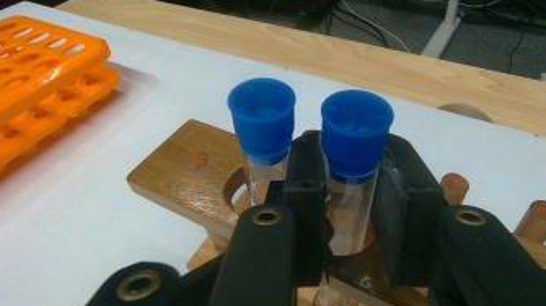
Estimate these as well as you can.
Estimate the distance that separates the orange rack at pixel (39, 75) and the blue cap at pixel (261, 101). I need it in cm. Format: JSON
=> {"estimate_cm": 24.3}
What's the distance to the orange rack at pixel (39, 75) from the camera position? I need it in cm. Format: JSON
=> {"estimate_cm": 24.0}
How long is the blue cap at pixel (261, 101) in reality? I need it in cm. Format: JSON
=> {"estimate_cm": 1.9}
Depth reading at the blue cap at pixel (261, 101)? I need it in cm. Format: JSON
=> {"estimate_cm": 7.6}
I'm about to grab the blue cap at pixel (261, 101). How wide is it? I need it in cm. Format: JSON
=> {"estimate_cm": 1.2}
